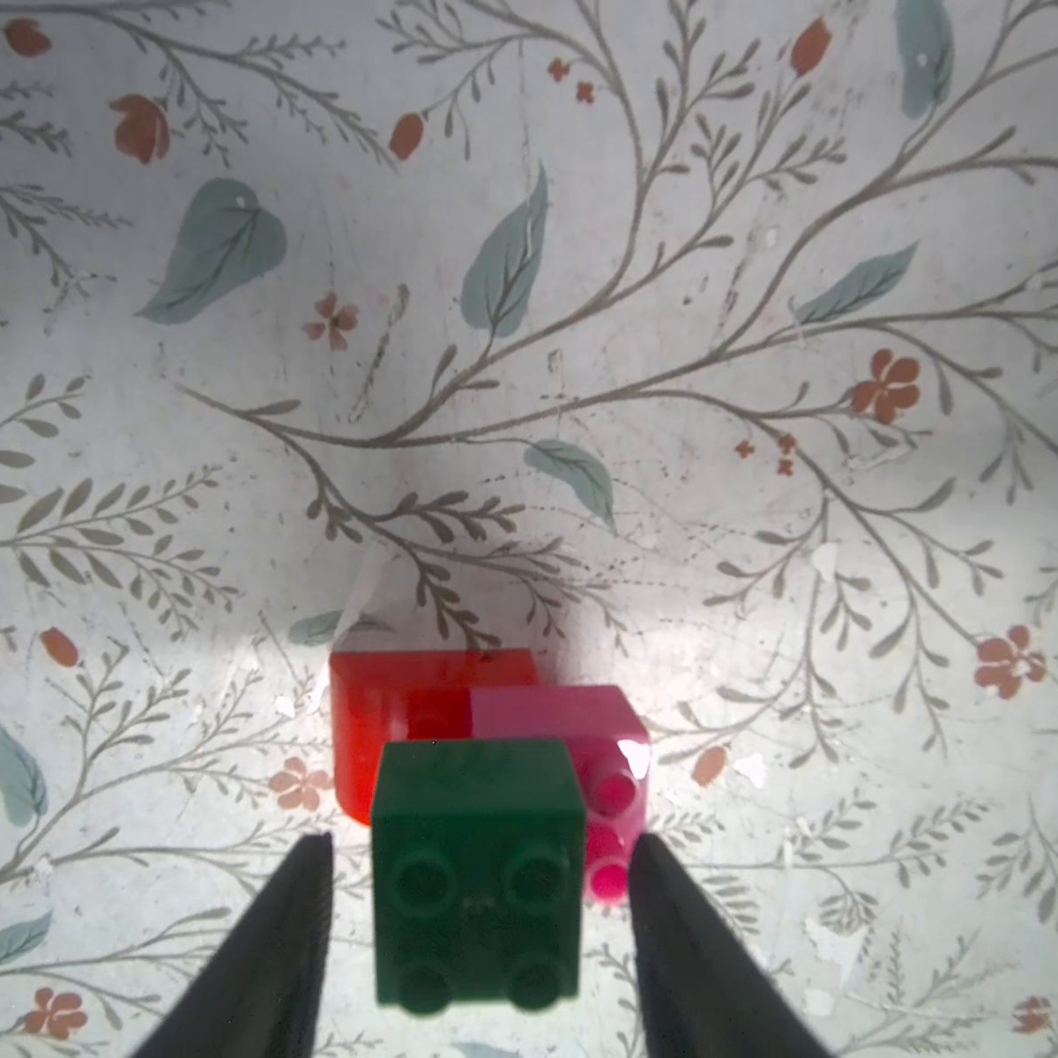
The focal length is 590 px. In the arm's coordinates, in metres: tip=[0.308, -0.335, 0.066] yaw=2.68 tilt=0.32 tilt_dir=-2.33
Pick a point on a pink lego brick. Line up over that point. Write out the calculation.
Pink lego brick: at (590, 718)
Going straight down, the gripper lands at: (473, 860)
Offset right in the picture: about 0.023 m
Offset up in the picture: about 0.015 m
Picture right, in the arm's axes = (cos(yaw), sin(yaw)) = (cos(2.68), sin(2.68)) = (-0.895, 0.445)
Picture up, in the arm's axes = (-sin(yaw), cos(yaw)) = (-0.445, -0.895)
Move = offset right * picture right + offset up * picture up = 0.023 * (-0.895, 0.445) + 0.015 * (-0.445, -0.895) = (-0.027, -0.003) m
Target = tip + move = (0.308, -0.335) + (-0.027, -0.003) = (0.281, -0.338) m
Distance to move = sqrt((-0.027)^2 + (-0.003)^2) = 0.027 m
Already lined up (within 0.02 m)? 0.027 >= 0.02, so no
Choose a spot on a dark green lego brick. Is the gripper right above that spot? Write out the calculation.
Dark green lego brick: at (478, 824)
Going straight down, the gripper lands at: (473, 860)
Offset right in the picture: about 0.000 m
Offset up in the picture: about 0.012 m
Picture right, in the arm's axes = (cos(yaw), sin(yaw)) = (cos(2.68), sin(2.68)) = (-0.895, 0.445)
Picture up, in the arm's axes = (-sin(yaw), cos(yaw)) = (-0.445, -0.895)
Move = offset right * picture right + offset up * picture up = 0.000 * (-0.895, 0.445) + 0.012 * (-0.445, -0.895) = (-0.005, -0.011) m
Target = tip + move = (0.308, -0.335) + (-0.005, -0.011) = (0.303, -0.346) m
Distance to move = sqrt((-0.005)^2 + (-0.011)^2) = 0.012 m
Lined up (within 0.02 m)? 0.012 < 0.02, so yes
